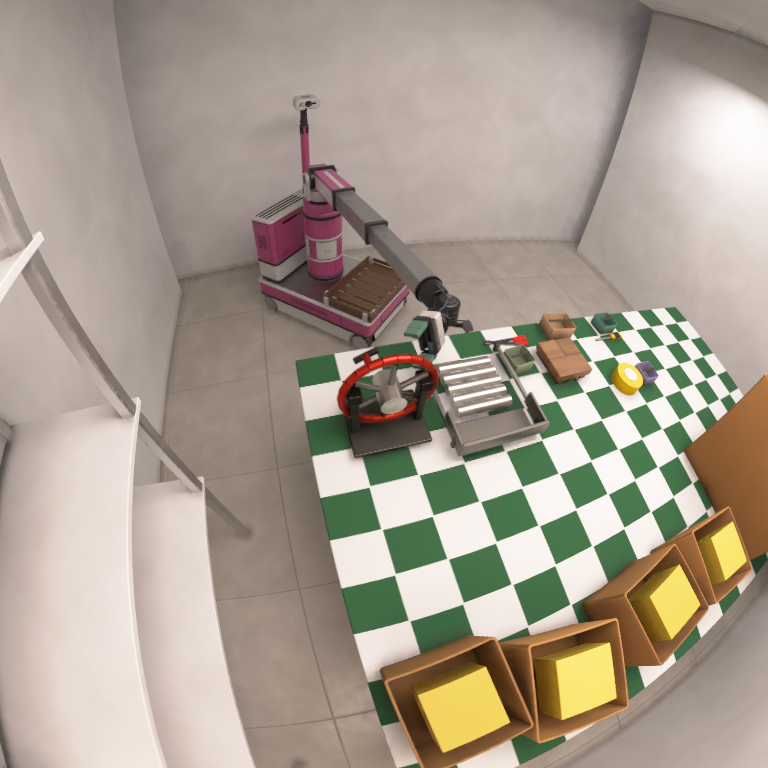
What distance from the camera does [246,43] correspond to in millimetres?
1401

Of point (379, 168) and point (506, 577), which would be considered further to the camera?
point (379, 168)

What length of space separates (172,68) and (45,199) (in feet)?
4.561

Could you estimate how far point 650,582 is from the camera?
0.624 metres

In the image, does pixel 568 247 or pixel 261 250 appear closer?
pixel 261 250

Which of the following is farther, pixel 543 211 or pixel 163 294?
pixel 543 211

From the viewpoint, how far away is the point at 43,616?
384 mm

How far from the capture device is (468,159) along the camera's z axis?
8.060 ft

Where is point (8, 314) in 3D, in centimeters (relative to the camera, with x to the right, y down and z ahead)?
(-108.4, -20.1, 64.2)

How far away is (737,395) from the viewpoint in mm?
1201

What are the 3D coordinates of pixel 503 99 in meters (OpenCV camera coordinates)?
(0.897, -2.137, 2.065)

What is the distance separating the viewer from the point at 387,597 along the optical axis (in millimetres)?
745

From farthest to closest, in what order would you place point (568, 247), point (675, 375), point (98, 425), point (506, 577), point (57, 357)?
1. point (568, 247)
2. point (675, 375)
3. point (57, 357)
4. point (506, 577)
5. point (98, 425)

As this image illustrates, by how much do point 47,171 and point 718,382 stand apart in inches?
116.58

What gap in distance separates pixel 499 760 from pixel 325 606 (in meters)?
0.993

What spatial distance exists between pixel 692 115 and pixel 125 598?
3728mm

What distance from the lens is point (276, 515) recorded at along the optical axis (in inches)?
61.67

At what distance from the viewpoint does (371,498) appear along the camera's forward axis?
89.6 cm

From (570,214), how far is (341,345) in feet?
9.008

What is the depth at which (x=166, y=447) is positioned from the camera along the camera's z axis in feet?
2.738

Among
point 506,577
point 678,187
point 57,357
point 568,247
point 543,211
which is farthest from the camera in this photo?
point 568,247

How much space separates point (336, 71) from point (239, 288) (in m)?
1.700

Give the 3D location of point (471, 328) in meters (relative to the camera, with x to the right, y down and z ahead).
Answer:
(0.211, -0.134, 0.859)
